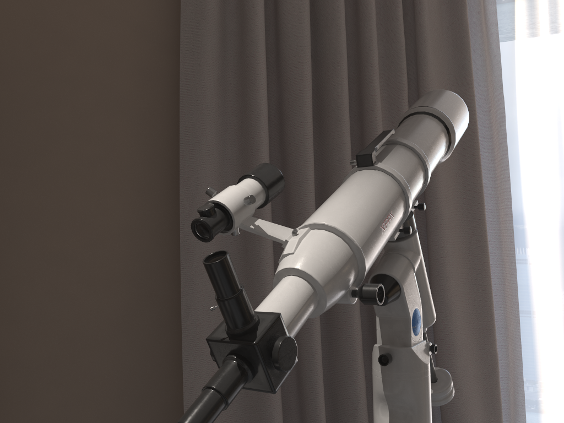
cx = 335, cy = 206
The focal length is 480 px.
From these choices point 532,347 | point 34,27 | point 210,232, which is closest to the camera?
point 210,232

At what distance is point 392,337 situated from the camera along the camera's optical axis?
734mm

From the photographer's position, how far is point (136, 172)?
1304 millimetres

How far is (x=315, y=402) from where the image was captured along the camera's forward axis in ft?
4.02

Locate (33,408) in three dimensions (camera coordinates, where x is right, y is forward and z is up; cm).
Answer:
(-73, 117, -49)

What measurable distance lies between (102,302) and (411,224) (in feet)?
2.95

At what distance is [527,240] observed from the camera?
1.69 meters

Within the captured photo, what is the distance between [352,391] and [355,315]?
0.64ft

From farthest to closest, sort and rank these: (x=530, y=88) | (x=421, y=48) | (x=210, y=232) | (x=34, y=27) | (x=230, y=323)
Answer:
(x=530, y=88), (x=421, y=48), (x=34, y=27), (x=210, y=232), (x=230, y=323)

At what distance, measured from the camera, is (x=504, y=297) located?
59.3 inches

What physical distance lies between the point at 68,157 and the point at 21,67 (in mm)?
252

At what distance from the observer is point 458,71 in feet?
5.03

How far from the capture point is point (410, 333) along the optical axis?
0.72m

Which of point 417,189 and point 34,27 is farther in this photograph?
point 34,27

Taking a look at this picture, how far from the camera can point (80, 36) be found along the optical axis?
128 centimetres

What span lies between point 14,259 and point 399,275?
3.28ft

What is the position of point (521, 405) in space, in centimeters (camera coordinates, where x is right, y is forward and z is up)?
(58, 151, -62)

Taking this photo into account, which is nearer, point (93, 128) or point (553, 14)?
point (93, 128)

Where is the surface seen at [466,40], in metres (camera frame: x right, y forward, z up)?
(0.42, 1.53, 0.53)

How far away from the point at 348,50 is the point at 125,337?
1035mm

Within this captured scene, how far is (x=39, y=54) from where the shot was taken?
4.08 feet

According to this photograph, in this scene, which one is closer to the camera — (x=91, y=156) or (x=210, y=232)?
(x=210, y=232)

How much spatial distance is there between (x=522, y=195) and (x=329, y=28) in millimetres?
886
